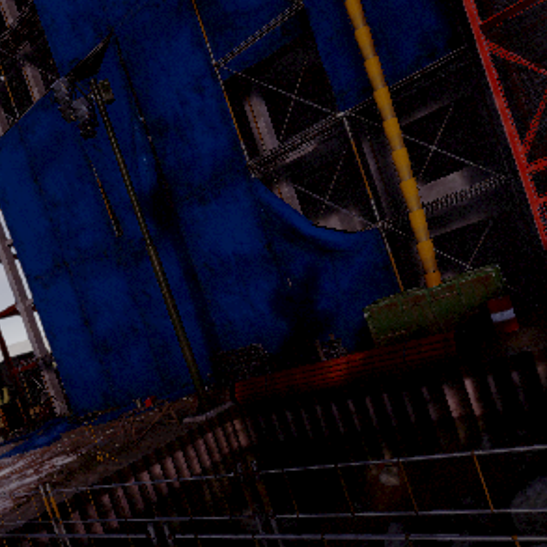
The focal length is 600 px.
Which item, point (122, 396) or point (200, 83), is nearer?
point (200, 83)

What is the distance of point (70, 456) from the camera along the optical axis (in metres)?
19.1

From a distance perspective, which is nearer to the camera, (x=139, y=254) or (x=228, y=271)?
(x=228, y=271)

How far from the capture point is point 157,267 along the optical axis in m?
19.2

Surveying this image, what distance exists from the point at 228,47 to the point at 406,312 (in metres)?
12.5

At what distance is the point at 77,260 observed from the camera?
3007 centimetres

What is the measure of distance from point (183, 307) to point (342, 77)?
11195 millimetres

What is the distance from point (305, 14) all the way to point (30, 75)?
16.8 m

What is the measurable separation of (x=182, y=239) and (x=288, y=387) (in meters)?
10.9

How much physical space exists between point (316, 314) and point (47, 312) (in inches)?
651

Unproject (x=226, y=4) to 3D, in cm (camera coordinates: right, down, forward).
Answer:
(-200, -998, 2426)

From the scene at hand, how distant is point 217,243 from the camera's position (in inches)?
1003

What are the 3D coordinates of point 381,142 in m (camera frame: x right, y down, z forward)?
(3.61, -4.50, 23.60)

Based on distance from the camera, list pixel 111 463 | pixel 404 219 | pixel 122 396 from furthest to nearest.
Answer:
pixel 122 396 → pixel 404 219 → pixel 111 463

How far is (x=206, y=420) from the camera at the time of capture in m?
18.3

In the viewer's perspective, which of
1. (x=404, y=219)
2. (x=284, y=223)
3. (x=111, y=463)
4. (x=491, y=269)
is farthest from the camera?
(x=284, y=223)

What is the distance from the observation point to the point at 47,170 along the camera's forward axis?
30148mm

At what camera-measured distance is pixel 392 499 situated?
15.6 meters

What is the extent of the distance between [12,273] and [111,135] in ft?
67.6

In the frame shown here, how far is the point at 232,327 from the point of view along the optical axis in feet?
84.4

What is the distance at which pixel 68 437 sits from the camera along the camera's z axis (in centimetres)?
2428

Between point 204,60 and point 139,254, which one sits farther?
point 139,254

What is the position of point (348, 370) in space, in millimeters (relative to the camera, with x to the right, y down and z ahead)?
(1910, 2681, 16644)
